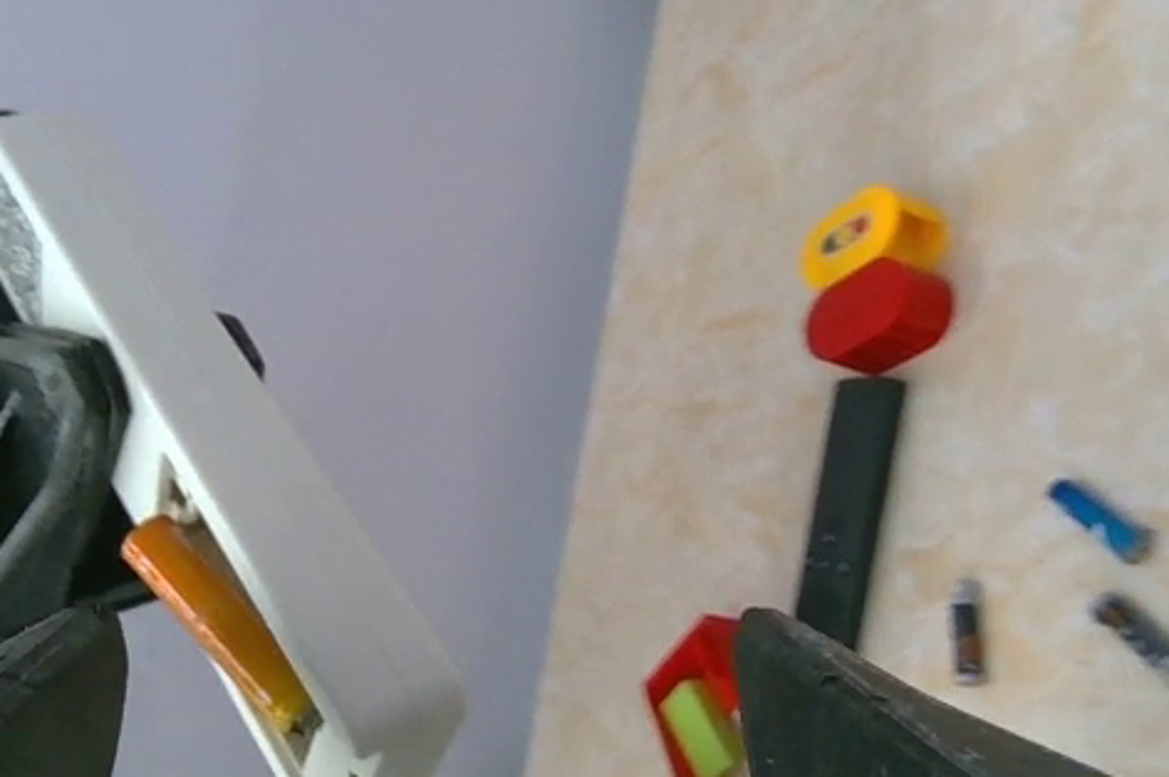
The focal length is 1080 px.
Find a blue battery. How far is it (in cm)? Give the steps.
Pixel: (1088, 510)
Endpoints: (1053, 482), (1148, 554)
Apparent span = √((1148 − 1053)² + (554 − 482)²) = 119 px
Actual span ≈ 4.2 cm
Distance from the camera = focal length × actual span ÷ apparent span = 1080 × 4.2 ÷ 119 = 38.1 cm
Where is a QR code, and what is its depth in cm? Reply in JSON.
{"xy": [16, 251], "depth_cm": 20.9}
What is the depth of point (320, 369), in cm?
75.6
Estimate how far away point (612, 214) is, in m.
0.847
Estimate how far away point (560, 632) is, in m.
0.744
